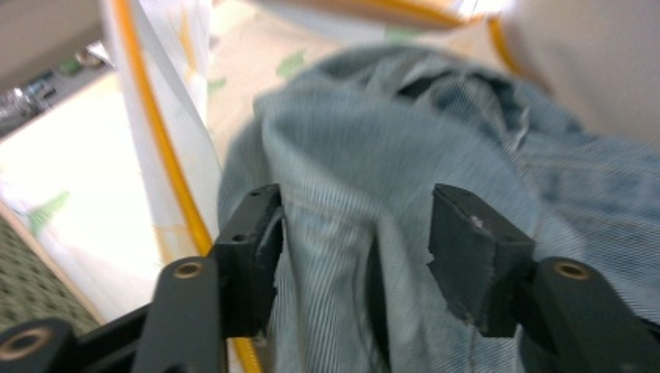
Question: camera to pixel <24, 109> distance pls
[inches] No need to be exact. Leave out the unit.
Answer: 63

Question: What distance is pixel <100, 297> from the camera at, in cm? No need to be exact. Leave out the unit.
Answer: 23

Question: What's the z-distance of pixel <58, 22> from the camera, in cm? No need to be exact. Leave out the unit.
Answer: 126

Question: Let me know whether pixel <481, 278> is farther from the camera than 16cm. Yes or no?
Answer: No

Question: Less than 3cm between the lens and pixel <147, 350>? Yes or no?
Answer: No

